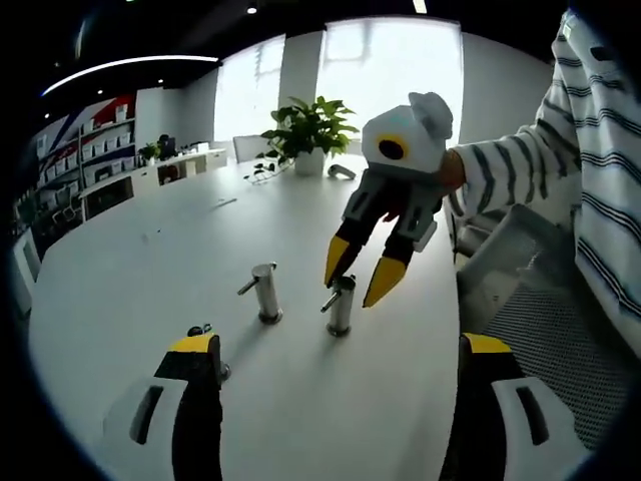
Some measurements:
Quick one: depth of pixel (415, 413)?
About 12.9 cm
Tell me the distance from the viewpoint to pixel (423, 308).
About 24.7 cm
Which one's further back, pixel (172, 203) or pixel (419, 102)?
Pixel (172, 203)
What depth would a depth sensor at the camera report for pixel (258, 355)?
About 17.3 cm
